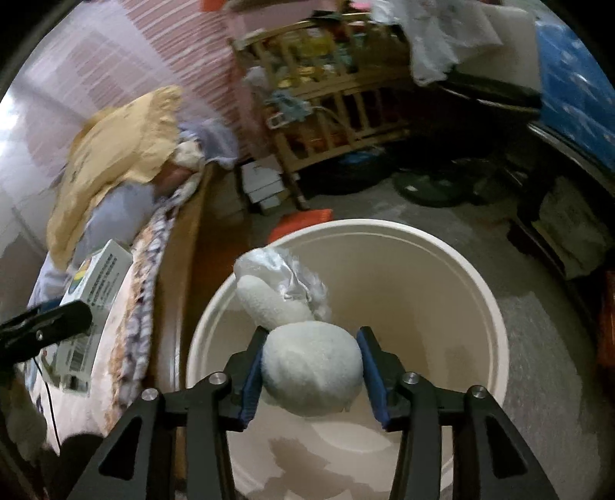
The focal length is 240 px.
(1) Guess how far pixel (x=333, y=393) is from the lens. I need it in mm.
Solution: Close to 81 mm.
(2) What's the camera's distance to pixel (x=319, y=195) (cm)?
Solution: I'd estimate 112.3 cm.
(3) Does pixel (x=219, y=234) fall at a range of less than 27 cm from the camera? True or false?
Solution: False.
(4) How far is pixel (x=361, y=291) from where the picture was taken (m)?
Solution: Maybe 0.304 m.
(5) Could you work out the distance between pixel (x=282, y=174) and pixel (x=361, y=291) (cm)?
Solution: I'd say 89.1 cm.
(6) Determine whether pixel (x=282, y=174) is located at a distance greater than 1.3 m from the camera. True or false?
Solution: False.
